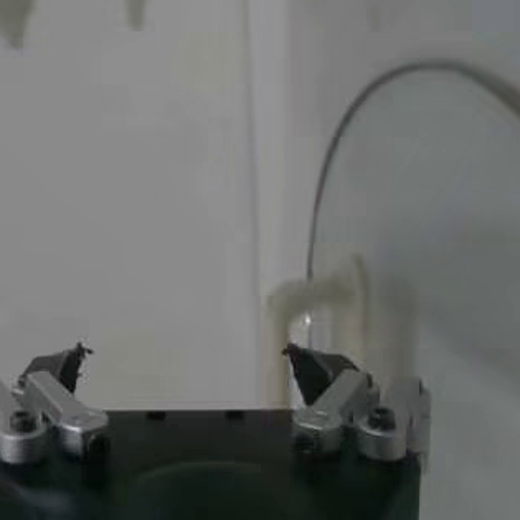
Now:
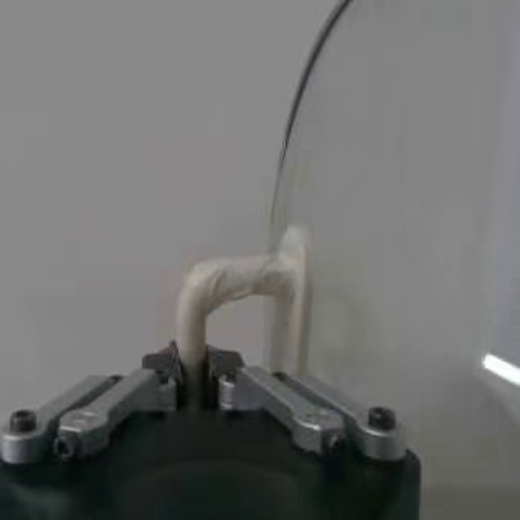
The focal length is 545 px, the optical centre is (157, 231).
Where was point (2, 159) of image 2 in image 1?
out of view
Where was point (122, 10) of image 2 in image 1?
out of view
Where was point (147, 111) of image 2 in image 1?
out of view
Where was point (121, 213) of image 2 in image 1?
out of view
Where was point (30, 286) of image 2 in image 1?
out of view
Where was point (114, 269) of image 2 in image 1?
out of view
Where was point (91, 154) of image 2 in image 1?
out of view
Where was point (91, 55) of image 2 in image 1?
out of view
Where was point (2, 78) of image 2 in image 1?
out of view
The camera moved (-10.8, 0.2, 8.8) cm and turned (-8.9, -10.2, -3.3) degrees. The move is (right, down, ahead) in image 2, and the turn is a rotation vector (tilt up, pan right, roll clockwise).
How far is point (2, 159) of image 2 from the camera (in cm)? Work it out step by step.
Match in image 1: out of view, so can't triangulate
Depth by eye ≈ 52.7 cm
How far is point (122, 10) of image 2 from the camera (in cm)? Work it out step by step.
Match in image 1: out of view, so can't triangulate
Depth by eye ≈ 48.8 cm
